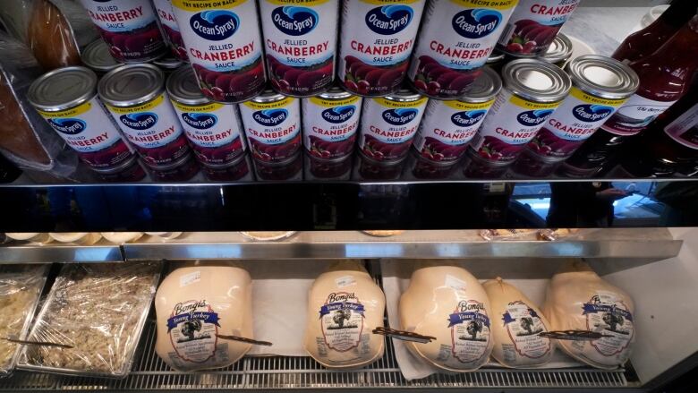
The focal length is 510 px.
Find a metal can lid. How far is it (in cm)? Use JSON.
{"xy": [603, 77], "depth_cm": 53.3}
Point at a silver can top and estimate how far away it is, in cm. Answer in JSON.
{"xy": [536, 81], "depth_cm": 52.9}
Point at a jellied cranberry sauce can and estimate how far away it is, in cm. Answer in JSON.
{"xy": [585, 105], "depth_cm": 52.6}
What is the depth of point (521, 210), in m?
0.539
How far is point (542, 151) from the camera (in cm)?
58.3
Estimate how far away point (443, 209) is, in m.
0.534
